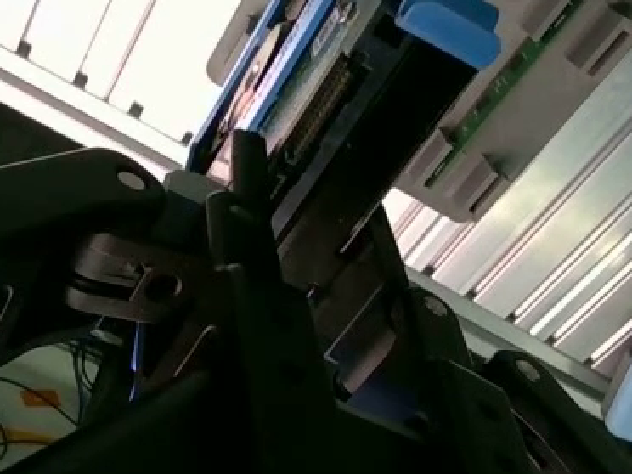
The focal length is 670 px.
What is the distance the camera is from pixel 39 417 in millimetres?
1477

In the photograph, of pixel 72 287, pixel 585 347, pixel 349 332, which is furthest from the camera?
pixel 585 347

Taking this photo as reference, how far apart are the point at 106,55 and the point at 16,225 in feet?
1.19

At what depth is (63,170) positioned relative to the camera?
0.338 feet

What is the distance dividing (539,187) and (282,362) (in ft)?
1.36

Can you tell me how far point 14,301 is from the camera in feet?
0.31

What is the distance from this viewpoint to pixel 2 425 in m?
1.49

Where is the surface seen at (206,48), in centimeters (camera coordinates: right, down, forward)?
(-6.9, -11.8, 41.8)

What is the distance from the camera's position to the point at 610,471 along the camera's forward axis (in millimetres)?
108

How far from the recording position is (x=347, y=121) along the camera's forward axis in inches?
5.28

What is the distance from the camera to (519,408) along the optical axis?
12.1cm

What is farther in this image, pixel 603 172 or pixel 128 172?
pixel 603 172

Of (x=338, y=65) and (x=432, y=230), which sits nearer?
(x=338, y=65)

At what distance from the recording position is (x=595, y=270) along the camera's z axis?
50.6 centimetres

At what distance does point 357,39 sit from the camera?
0.13 meters

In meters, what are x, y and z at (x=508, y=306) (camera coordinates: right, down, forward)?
(0.144, 0.053, 0.521)

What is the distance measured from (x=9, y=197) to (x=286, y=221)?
0.06 meters

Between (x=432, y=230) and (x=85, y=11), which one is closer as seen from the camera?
(x=85, y=11)

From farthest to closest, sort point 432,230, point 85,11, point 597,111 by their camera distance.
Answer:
point 432,230 → point 597,111 → point 85,11

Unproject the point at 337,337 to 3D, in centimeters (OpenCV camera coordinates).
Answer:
(0.4, 2.0, 13.6)

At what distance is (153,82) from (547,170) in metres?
0.27

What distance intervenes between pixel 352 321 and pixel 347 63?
5.1 cm

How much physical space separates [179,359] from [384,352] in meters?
0.04
